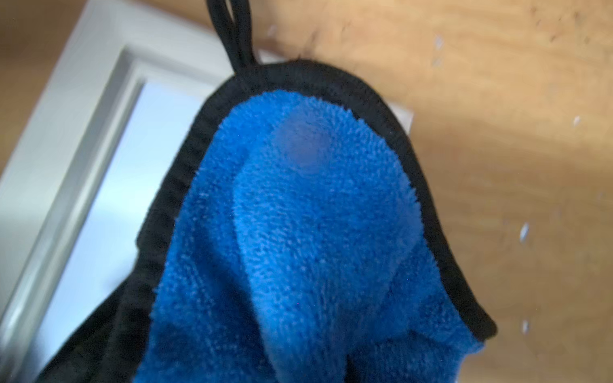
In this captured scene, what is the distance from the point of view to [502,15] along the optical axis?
169 millimetres

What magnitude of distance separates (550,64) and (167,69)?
0.215m

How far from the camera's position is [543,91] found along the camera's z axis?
164mm

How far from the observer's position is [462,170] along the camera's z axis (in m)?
0.146

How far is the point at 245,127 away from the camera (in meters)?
0.094

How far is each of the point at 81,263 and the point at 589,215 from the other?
25.4 cm

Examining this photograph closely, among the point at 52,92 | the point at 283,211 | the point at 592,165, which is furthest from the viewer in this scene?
the point at 592,165

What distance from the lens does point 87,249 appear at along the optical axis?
11.0cm

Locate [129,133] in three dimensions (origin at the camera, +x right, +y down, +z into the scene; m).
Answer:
(-0.080, -0.024, 0.123)

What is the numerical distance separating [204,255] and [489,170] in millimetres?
149

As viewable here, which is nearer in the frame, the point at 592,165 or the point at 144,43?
the point at 144,43

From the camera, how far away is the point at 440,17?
0.162 meters

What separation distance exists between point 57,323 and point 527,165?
23.5cm

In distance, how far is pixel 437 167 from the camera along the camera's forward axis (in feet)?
0.474

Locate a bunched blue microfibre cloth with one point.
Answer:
(313, 240)

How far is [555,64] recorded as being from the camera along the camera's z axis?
169 millimetres

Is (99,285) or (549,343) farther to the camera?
(549,343)

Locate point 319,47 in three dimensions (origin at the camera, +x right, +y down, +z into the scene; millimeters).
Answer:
(7, -70, 147)
